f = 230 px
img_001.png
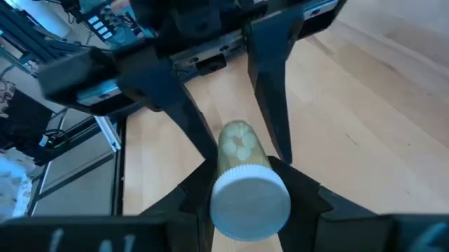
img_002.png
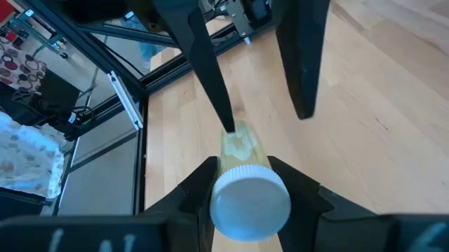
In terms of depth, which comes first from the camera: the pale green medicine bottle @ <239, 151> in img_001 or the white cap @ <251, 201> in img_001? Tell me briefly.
The white cap, I think.
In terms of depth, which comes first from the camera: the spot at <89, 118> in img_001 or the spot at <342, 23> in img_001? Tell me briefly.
It looks like the spot at <342, 23> in img_001 is nearer.
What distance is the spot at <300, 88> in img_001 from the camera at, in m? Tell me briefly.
The camera is 0.412 meters from the spot at <300, 88> in img_001.
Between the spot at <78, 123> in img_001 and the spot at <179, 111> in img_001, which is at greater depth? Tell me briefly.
That would be the spot at <78, 123> in img_001.
